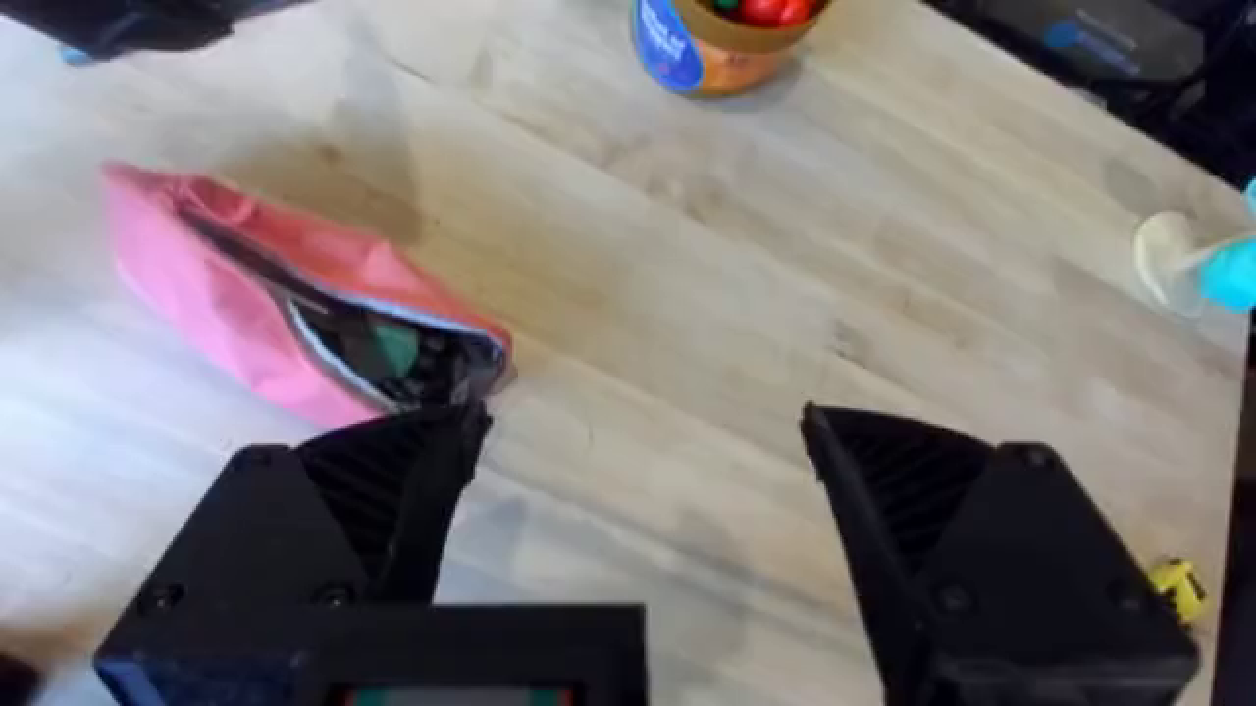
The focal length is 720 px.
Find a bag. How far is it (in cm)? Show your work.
Position in the image: (307, 306)
Edge pixels: (263, 394), (323, 220)
Apparent span = √((323 − 263)² + (394 − 220)²) = 184 px
Physical span ≈ 9.9 cm
Depth = focal length × physical span / apparent span = 720 × 9.9 / 184 = 38.7 cm
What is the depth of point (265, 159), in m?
0.460
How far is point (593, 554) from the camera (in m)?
0.452
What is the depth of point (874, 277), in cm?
56.4
